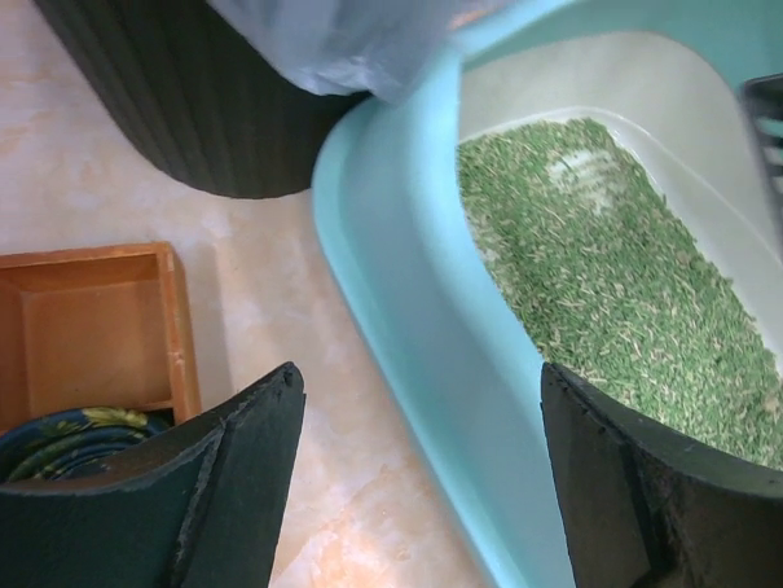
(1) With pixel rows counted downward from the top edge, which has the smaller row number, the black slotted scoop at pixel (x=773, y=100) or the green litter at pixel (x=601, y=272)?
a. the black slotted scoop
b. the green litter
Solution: a
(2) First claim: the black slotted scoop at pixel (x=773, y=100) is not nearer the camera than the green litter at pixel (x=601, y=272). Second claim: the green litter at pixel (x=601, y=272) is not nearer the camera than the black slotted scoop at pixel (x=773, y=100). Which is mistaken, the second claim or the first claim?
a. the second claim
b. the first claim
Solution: b
